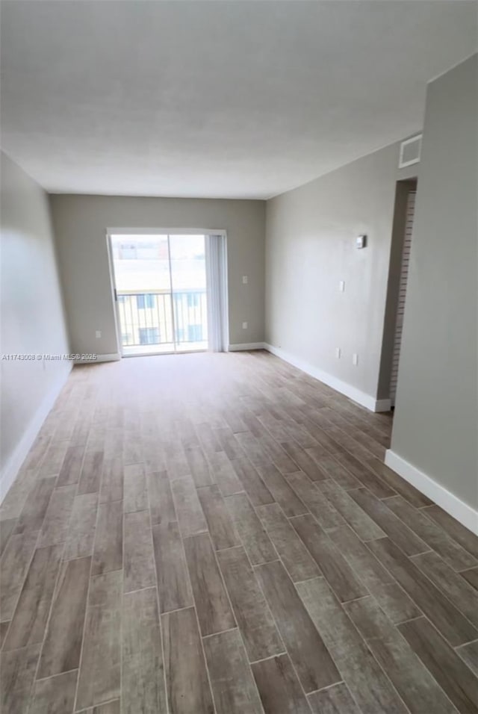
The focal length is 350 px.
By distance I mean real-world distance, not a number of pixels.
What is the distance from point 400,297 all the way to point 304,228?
6.10 feet

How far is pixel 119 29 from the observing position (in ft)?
4.91

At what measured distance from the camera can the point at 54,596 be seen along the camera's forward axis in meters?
1.65

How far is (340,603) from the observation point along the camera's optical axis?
5.25 ft

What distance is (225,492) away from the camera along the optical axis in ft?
7.82

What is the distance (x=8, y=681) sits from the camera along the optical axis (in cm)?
131

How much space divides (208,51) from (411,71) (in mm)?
1092

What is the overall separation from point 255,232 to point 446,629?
5473 millimetres

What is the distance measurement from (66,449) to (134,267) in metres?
3.95

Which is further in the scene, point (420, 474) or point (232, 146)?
point (232, 146)

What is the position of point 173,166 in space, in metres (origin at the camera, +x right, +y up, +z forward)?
(-0.66, 1.92, 3.54)

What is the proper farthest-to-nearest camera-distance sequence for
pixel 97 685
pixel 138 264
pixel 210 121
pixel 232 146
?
pixel 138 264 → pixel 232 146 → pixel 210 121 → pixel 97 685

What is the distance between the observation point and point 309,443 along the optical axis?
3.00 m

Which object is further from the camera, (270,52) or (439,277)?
(439,277)

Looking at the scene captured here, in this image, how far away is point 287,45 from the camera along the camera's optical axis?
1612 millimetres

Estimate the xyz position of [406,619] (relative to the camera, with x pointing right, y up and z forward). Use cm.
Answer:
(72, -113, 152)

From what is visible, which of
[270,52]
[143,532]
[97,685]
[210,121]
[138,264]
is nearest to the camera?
[97,685]

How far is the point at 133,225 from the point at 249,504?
14.9 feet

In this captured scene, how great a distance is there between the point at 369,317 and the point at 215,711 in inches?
128

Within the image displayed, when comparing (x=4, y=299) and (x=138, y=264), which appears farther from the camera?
(x=138, y=264)

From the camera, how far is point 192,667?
1352 millimetres

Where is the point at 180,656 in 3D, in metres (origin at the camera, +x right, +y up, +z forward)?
(-0.23, -1.18, 1.39)

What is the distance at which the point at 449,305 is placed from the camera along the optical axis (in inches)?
79.3
